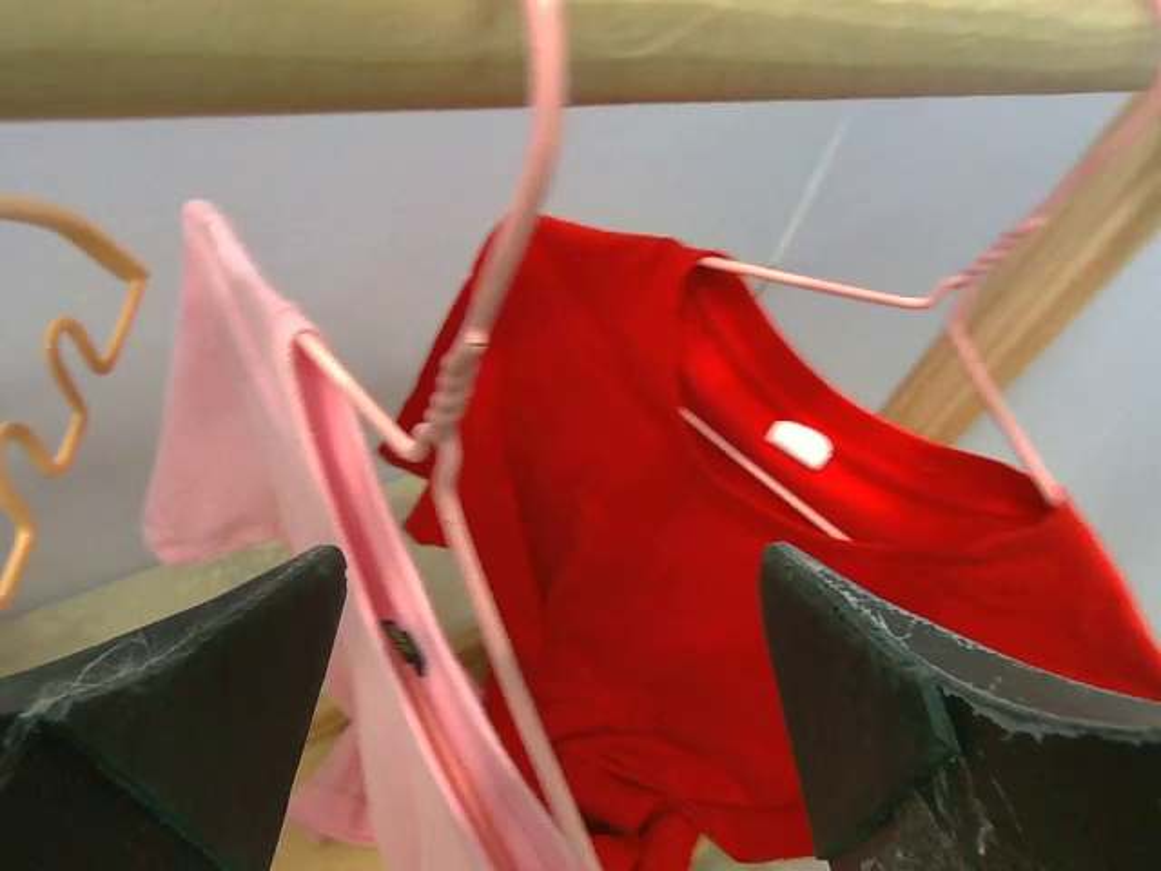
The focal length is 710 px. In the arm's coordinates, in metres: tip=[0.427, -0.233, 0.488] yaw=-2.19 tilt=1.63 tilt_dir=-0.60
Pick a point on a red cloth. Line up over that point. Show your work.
Red cloth: at (619, 530)
Spot straight below the gripper: (494, 723)
Error right in the image ≈ 0.072 m
Error up in the image ≈ 0.166 m
Image right, in the arm's axes = (cos(yaw), sin(yaw)) = (cos(-2.19), sin(-2.19)) = (-0.580, -0.814)
Image up, in the arm's axes = (-sin(yaw), cos(yaw)) = (0.814, -0.580)
Move = error right × image right + error up × image up = 0.072 × (-0.580, -0.814) + 0.166 × (0.814, -0.580) = (0.093, -0.155) m
Target = tip + move = (0.427, -0.233) + (0.093, -0.155) = (0.520, -0.388) m
Length of the move = √(0.093² + (-0.155)²) = 0.181 m
Lined up already (within 0.02 m)? 0.181 ≥ 0.02, so no
